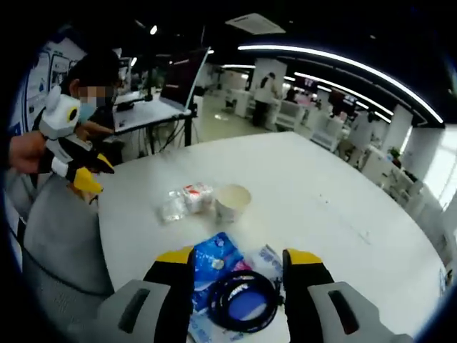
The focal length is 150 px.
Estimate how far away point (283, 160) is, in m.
0.620
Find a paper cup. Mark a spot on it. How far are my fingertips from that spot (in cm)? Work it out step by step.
Where the fingertips would meet: at (248, 239), depth ≈ 12.8 cm
Paper cup: at (232, 198), depth ≈ 28.2 cm
Ahead = object depth - fingertip depth = 28.2 - 12.8 = 15.4 cm
Right of the fingertips ≈ -1.7 cm
Down from the fingertips ≈ -1.7 cm
Straight-line distance = sqrt(ahead^2 + right^2 + down^2) = sqrt(15.4^2 + (-1.7)^2 + (-1.7)^2) = 15.6 cm
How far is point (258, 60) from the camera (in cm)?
372.7
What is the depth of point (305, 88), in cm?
264.4
